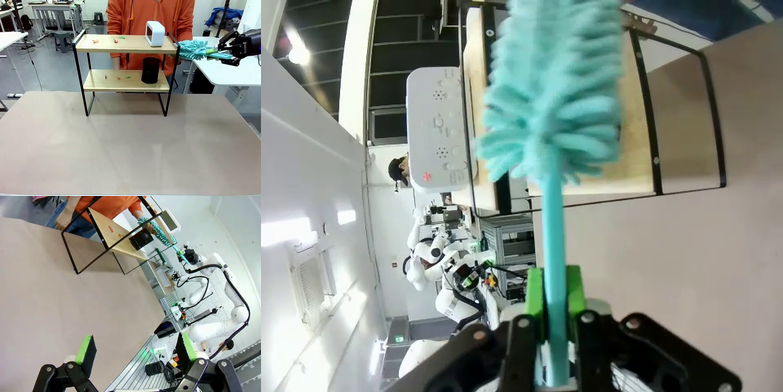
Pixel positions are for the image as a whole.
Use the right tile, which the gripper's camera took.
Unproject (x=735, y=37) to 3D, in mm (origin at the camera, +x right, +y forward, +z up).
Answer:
(303, 278, 229)

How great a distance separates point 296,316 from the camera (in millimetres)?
1833

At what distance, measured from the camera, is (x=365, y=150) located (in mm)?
4832

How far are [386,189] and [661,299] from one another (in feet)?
17.16

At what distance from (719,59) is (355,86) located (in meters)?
5.23

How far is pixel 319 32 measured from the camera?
11.884 ft

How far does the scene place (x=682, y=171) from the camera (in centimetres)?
43.2

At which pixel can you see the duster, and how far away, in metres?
[554, 90], 0.121 metres

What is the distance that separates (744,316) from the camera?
12.35 inches

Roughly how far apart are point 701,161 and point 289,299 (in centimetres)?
266.1

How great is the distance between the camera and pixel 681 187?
436 mm

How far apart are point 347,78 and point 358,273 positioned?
319.7 centimetres

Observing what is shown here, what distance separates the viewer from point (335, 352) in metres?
2.39

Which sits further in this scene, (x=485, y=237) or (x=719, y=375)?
(x=485, y=237)

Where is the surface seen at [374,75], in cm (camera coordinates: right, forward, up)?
(-257.2, 463.0, 232.2)

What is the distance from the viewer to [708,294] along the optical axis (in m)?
0.38

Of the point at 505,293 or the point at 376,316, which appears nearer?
the point at 505,293

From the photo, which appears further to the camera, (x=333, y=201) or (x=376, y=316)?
(x=376, y=316)
